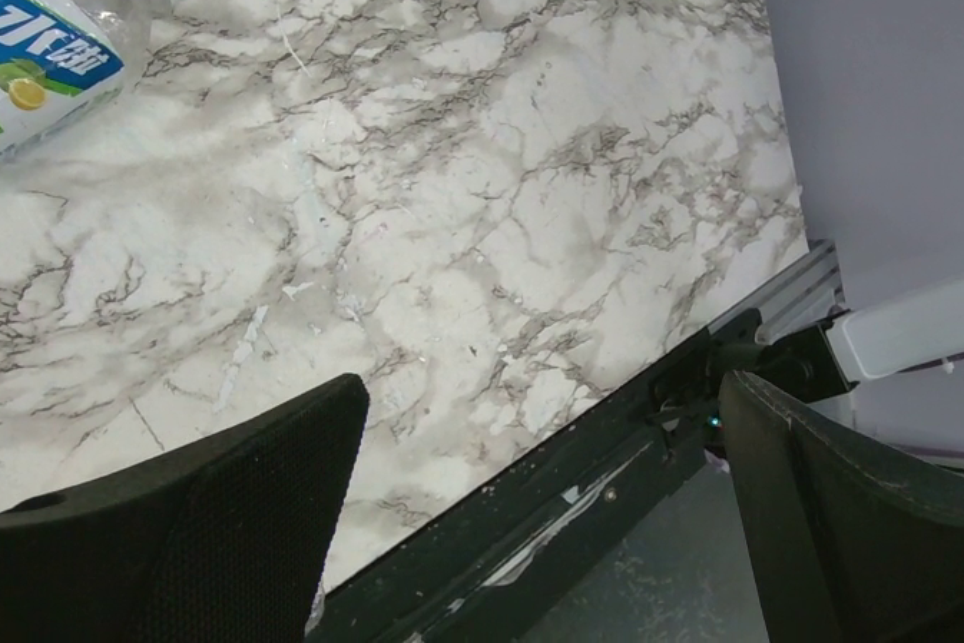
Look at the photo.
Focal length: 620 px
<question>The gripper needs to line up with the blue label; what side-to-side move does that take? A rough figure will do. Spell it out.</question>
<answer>left: nineteen centimetres</answer>
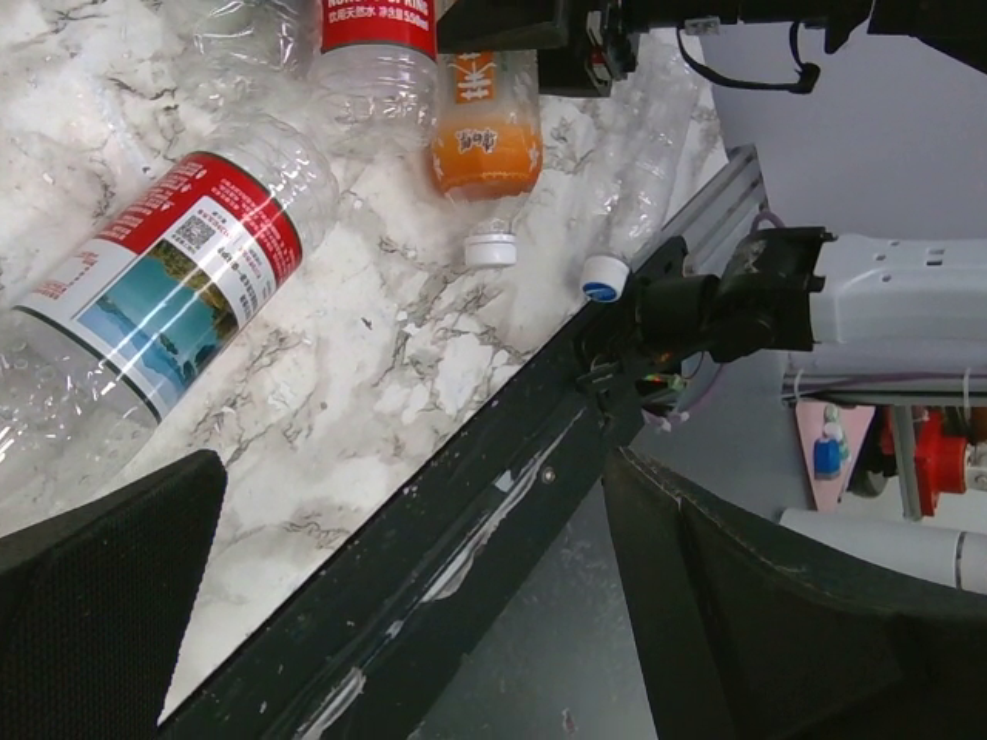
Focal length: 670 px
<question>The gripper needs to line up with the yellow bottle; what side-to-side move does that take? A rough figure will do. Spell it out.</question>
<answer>right: three centimetres</answer>
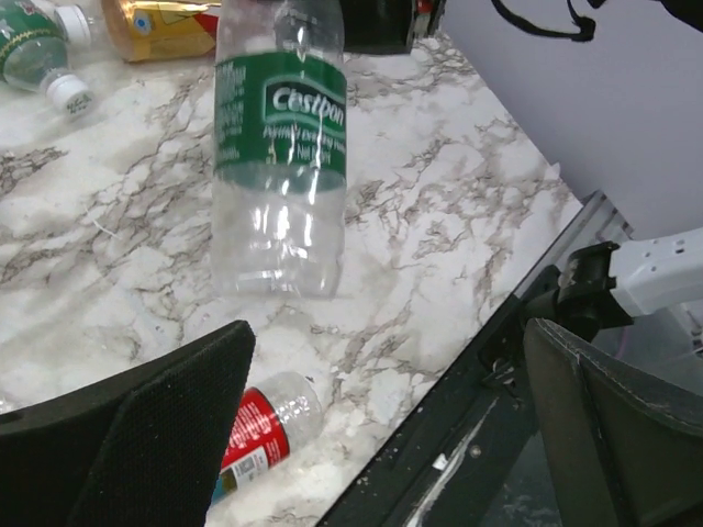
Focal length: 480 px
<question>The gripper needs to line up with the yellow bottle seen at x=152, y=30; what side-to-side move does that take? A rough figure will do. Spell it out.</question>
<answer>left: twenty-two centimetres</answer>
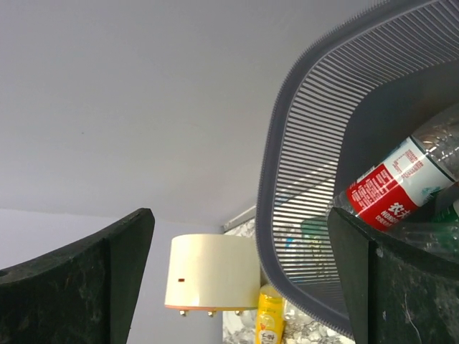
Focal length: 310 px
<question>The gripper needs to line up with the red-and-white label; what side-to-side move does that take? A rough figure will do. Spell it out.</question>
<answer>right: fifteen centimetres</answer>
